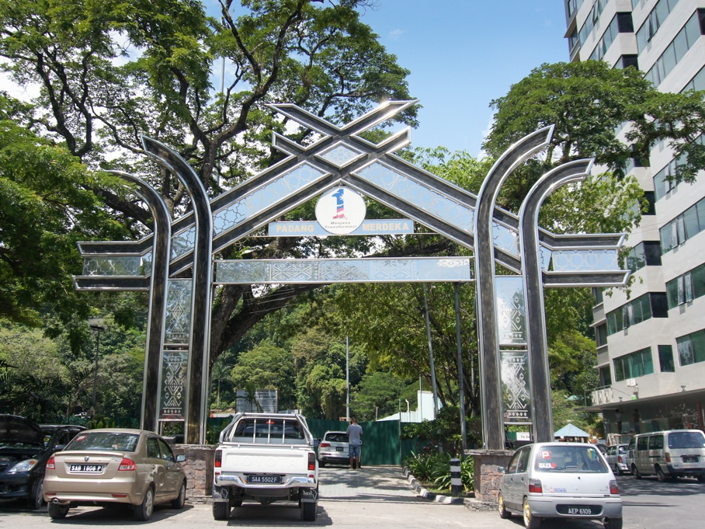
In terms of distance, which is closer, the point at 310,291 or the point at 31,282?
the point at 31,282

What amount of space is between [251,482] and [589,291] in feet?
51.9

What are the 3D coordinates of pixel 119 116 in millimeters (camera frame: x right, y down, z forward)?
(-7602, -4825, 20818)

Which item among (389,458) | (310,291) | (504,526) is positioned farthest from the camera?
(389,458)

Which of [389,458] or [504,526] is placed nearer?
[504,526]

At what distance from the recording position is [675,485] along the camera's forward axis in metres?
19.3

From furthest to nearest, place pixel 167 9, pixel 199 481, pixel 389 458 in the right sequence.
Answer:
1. pixel 389 458
2. pixel 167 9
3. pixel 199 481

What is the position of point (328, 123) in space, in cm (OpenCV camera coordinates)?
(-58, -344, 1542)

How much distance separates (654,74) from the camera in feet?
106

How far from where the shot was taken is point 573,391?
179ft

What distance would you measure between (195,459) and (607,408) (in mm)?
34920

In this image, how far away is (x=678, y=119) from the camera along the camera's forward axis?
17989 millimetres

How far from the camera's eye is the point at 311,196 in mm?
14867

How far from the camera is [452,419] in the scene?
64.8 ft

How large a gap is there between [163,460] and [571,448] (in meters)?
6.93

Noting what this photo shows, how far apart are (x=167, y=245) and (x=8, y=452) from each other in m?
5.29

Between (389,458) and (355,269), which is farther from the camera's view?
(389,458)

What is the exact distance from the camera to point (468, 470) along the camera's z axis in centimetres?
1487

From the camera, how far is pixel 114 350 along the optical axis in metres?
55.2

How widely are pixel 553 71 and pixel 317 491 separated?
49.6 ft

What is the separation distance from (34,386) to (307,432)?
15.4m

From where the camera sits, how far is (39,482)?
38.5ft

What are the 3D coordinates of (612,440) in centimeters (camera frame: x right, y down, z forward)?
(1597, 1076, 3858)
